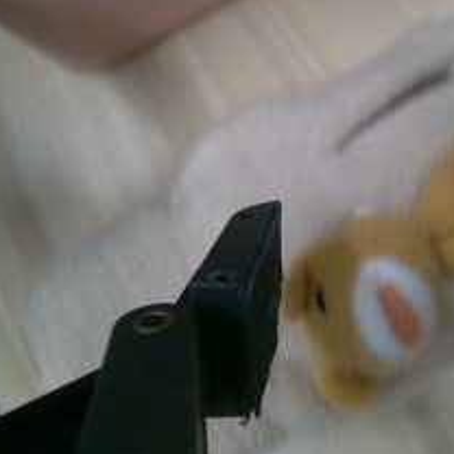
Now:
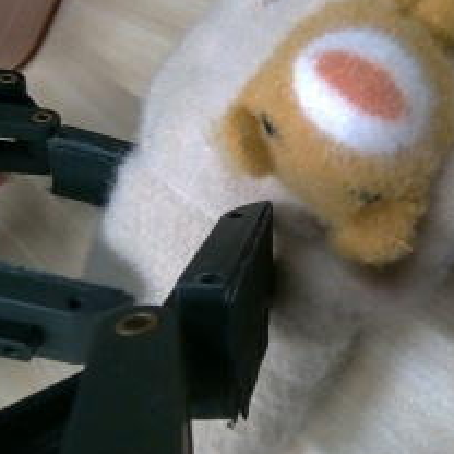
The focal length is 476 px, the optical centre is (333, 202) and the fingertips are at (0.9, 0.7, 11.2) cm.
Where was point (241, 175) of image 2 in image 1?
out of view
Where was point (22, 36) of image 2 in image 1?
[117, 43]
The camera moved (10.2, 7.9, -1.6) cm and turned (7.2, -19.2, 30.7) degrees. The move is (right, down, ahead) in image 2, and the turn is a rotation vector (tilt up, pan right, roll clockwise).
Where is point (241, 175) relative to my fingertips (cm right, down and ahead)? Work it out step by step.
Match in image 1: out of view, so can't triangulate
Depth by eye ≈ 10.4 cm
Right of the camera = (x - centre x) * depth / focal length = (241 - 333) * 10.4 / 476 = -2.0 cm
Down from the camera = (y - centre y) * depth / focal length = (175 - 202) * 10.4 / 476 = -0.6 cm
From the fingertips = (right, down, depth) - fingertips = (-2.0, -0.6, 10.4) - (0.9, 0.7, 11.2) = (-2.9, -1.3, -0.8) cm
Would the fingertips close on that exact spot? maybe
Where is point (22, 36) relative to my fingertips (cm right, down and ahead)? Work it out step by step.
Match in image 1: (117, 43)
Lens distortion: small
With the camera's turn undone = (117, 43) rotated by (-7.2, 19.2, -30.7) degrees = (257, 194)
Disparity in x = 257 - 22 = 235 px
Pixels from centre = 257 - 333 = -76 px
Depth = (focal length * move right - pixels from centre * move ahead) / disparity = (476 * 10.2 - (-76) * (-1.6)) / 235 = (4855.2 - 121.6) / 235 = 4733.6 / 235 = 20.1 cm
Right of the camera ≈ -13.2 cm
Down from the camera ≈ -7.2 cm
From the fingertips = (right, down, depth) - fingertips = (-13.2, -7.2, 20.1) - (0.9, 0.7, 11.2) = (-14.1, -7.9, 8.9) cm
Would the fingertips close on that exact spot? no
